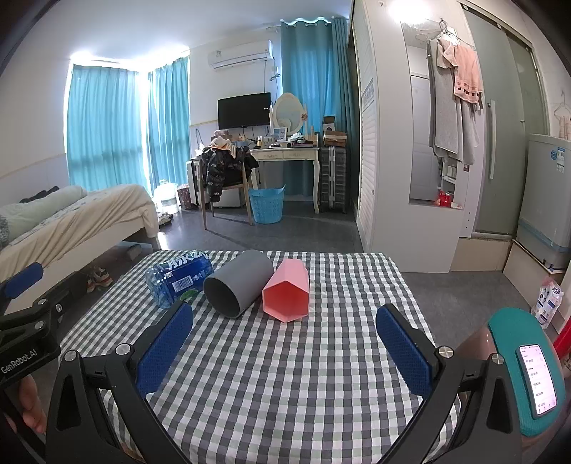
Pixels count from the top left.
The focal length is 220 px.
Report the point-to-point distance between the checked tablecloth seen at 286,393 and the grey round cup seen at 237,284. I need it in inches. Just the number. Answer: 6.3
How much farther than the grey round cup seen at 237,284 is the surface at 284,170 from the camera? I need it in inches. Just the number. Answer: 92.6
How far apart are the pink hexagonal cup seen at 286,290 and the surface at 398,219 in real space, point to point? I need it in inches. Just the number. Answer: 41.7
